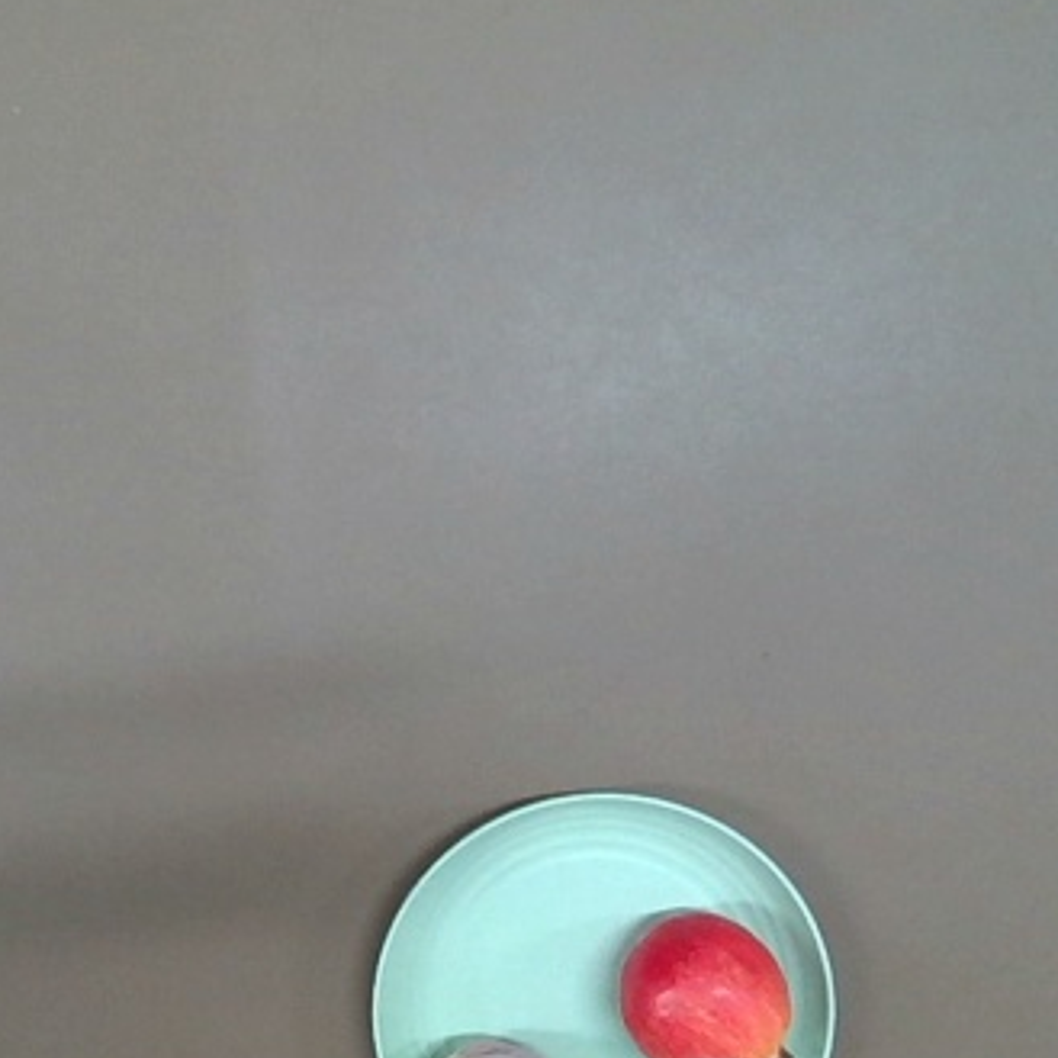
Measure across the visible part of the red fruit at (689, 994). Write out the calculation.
Real size ~ 7.7 cm
Edge pixels: (618, 999), (789, 988)
Size in pixels = sqrt((789 - 618)**2 + (999 - 988)**2) = 171 px
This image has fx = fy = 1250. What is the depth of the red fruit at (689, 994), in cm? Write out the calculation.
Distance from the camera = focal length * real size / size in pixels = 1250 * 7.7 / 171 = 56.3 cm
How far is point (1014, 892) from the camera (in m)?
0.612
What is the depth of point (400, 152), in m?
0.582
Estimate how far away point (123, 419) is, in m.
0.607
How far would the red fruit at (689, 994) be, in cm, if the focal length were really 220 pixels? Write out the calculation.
Distance from the camera = focal length * real size / size in pixels = 220 * 7.7 / 171 = 9.9 cm
